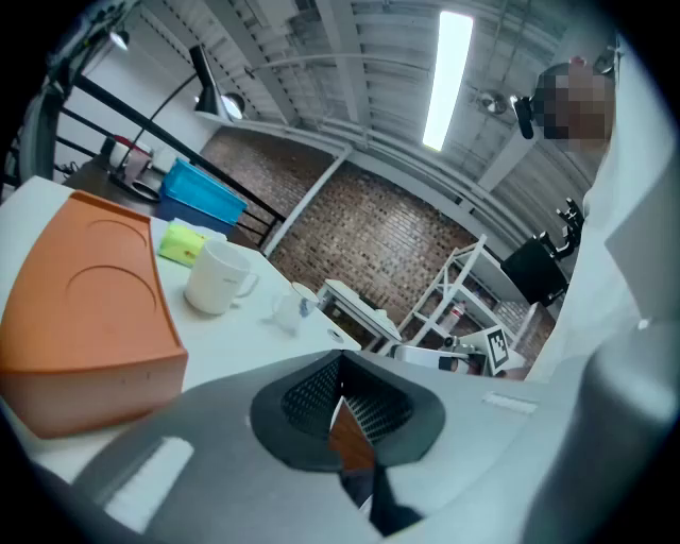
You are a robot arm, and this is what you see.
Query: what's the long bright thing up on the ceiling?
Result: a light fixture
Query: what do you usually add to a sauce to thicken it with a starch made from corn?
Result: a cornstarch slurry
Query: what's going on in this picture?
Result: a gripper's wide-angle camera looks over a white table with an orange tray-like object and some cups, in a room with a brick wall and a person off to the right.
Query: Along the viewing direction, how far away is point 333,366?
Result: 0.3 feet
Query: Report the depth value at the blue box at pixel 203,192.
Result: 1.9 feet
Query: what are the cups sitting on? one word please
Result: table
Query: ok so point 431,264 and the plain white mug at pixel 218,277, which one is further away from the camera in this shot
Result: point 431,264
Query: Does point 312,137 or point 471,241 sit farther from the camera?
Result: point 312,137
